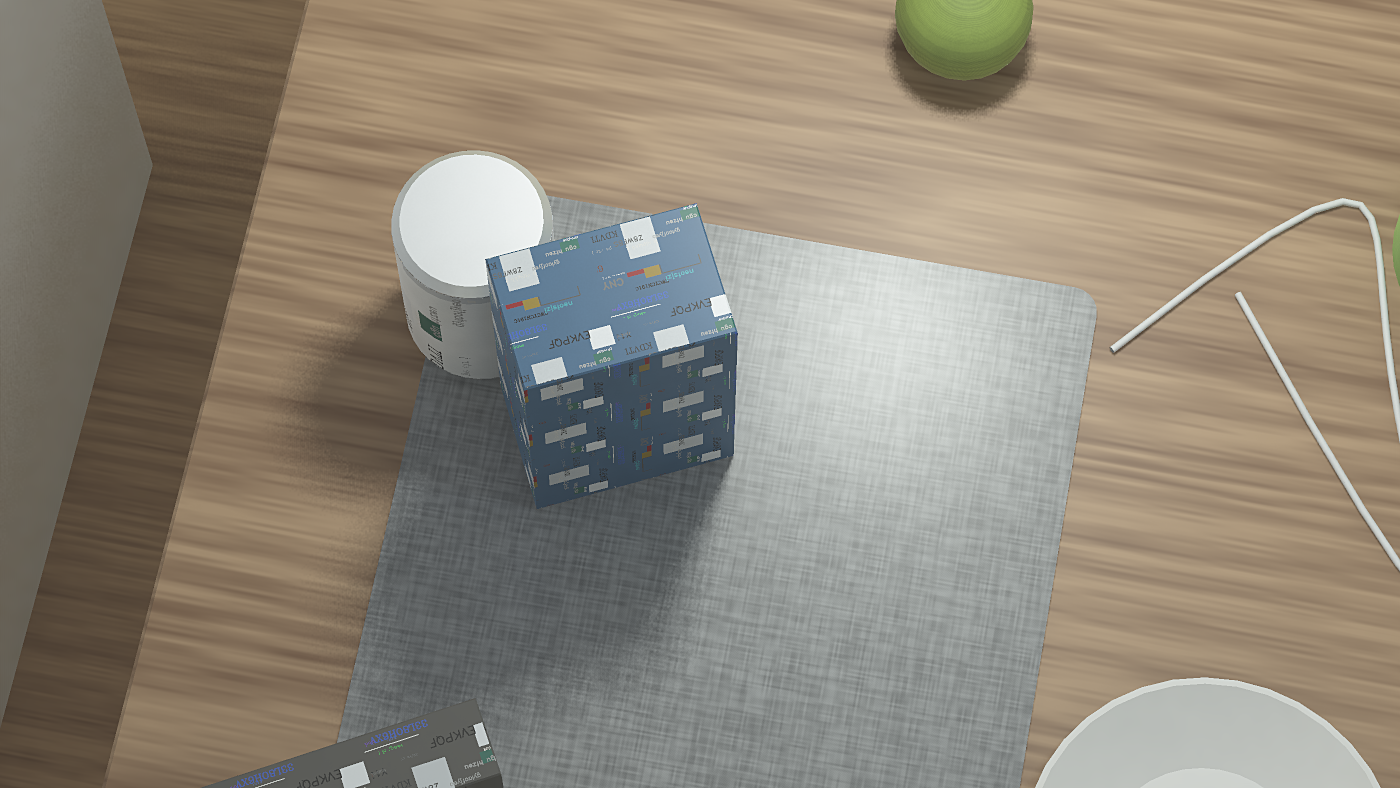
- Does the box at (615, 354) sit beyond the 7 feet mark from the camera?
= Nope
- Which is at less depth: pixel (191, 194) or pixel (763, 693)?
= pixel (763, 693)
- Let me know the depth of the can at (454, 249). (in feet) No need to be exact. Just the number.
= 6
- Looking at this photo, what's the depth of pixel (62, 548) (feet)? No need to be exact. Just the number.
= 9
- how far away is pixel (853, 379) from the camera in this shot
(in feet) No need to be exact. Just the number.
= 6
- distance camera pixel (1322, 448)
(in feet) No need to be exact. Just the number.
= 6
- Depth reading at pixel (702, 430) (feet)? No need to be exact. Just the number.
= 6
